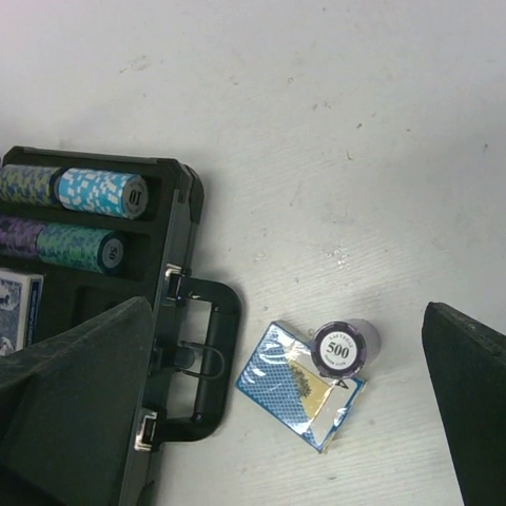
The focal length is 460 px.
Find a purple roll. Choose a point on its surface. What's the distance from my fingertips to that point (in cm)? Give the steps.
Where the fingertips would meet: at (285, 308), depth ≈ 14.9 cm
Purple roll: at (11, 232), depth ≈ 41.7 cm
Forward = object depth − fingertip depth = 41.7 − 14.9 = 26.8 cm
Right of the fingertips ≈ -25.8 cm
Down from the fingertips ≈ -3.7 cm
Distance = √(forward² + right² + down²) = √(26.8² + (-25.8)² + (-3.7)²) = 37.4 cm
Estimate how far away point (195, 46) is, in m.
0.462
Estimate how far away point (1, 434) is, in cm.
7.1
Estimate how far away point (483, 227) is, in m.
0.363
